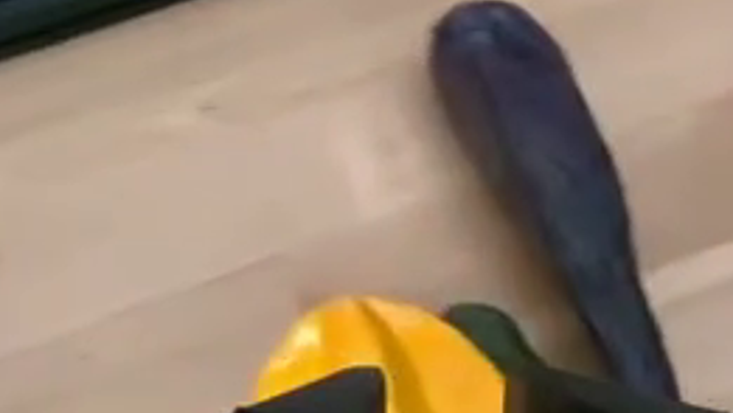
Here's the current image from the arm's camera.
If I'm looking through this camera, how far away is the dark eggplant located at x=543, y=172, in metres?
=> Approximately 0.253 m.
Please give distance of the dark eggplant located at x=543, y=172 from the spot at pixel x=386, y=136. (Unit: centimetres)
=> I get 5.8 cm.
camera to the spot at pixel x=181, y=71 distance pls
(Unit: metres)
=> The camera is 0.296 m from the spot at pixel x=181, y=71.
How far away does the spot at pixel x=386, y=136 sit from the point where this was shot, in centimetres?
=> The depth is 29.0 cm.
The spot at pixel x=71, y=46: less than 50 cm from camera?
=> Yes
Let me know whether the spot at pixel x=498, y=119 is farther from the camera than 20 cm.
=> Yes
